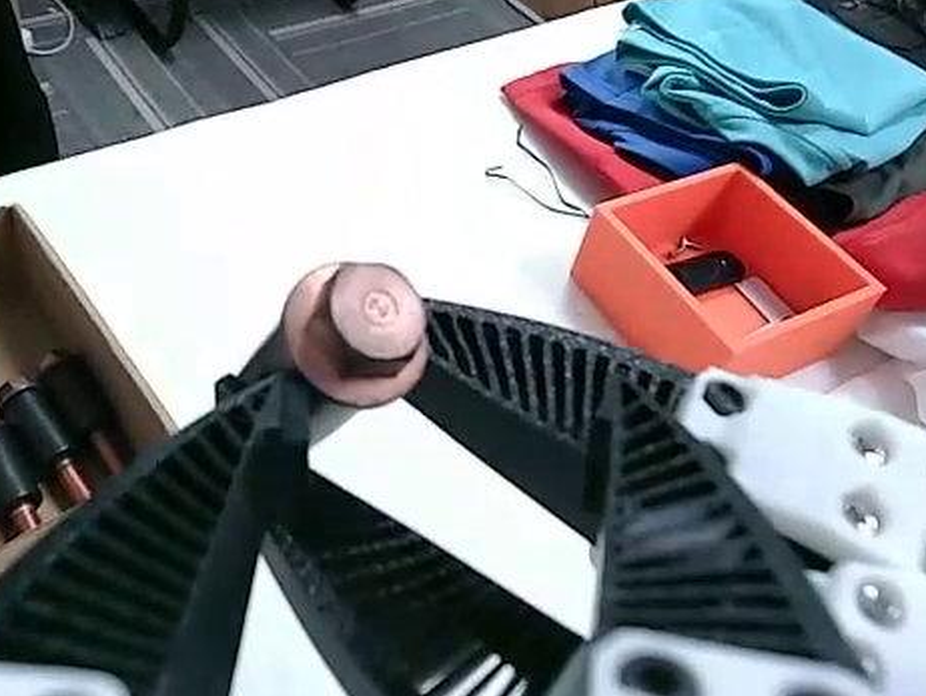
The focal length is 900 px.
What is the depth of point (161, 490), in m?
0.101
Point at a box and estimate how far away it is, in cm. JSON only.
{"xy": [720, 209], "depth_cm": 50.3}
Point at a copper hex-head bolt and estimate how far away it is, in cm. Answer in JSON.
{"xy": [353, 321], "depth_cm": 11.9}
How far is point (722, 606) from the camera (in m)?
0.085
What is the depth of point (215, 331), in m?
0.440
